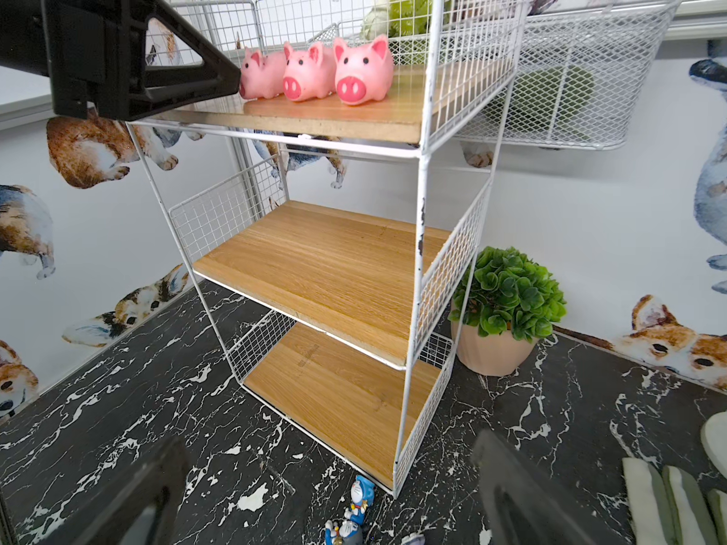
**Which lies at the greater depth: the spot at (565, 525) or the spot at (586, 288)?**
spot at (586, 288)

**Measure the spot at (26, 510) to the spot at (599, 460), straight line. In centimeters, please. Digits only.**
78.7

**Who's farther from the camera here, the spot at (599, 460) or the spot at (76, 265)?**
spot at (76, 265)

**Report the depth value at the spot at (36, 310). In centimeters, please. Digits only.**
53.1

